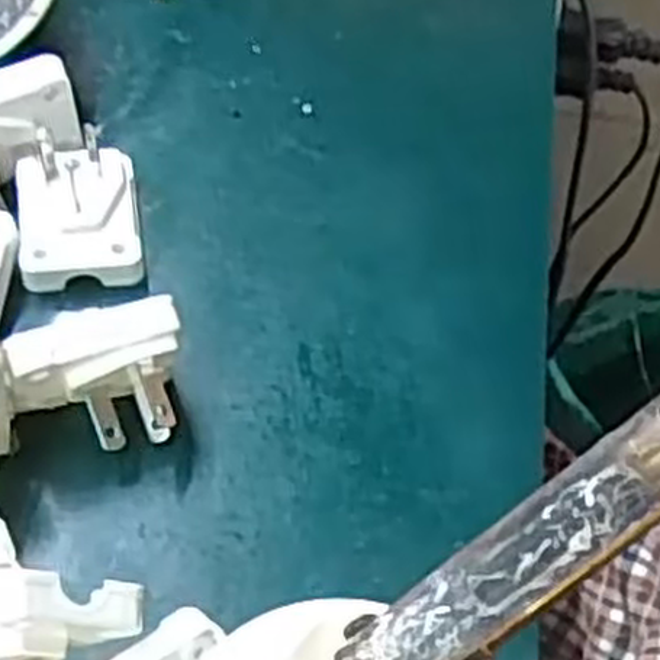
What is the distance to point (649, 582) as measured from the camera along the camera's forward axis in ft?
1.15

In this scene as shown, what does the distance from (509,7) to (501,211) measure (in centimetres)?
11.0

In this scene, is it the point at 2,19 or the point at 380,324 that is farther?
the point at 2,19

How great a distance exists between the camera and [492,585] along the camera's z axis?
0.17 m

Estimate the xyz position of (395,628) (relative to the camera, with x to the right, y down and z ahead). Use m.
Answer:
(0.010, 0.046, 0.172)

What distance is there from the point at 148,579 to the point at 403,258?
0.14 metres

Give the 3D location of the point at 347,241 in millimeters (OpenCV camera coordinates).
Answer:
(5, -28, 371)

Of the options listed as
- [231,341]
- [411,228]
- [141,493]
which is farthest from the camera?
[411,228]

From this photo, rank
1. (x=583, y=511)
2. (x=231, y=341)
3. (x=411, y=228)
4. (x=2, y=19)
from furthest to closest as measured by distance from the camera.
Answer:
(x=2, y=19)
(x=411, y=228)
(x=231, y=341)
(x=583, y=511)

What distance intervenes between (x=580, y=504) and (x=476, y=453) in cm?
16.0

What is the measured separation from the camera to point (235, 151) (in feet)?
1.30

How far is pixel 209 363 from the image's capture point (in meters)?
0.34

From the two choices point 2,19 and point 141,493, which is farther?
point 2,19

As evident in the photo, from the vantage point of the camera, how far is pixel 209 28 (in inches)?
17.11

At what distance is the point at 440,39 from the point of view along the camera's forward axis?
1.447ft

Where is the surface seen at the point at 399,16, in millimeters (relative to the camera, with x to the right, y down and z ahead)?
(26, -117, 447)

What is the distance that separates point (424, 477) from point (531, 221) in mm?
106

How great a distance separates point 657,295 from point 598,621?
0.52 meters

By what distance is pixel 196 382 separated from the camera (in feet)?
1.10

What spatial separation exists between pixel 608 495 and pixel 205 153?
0.859ft

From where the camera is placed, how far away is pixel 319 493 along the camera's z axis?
313mm

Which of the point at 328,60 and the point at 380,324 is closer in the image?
the point at 380,324

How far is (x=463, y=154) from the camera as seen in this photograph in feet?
1.32
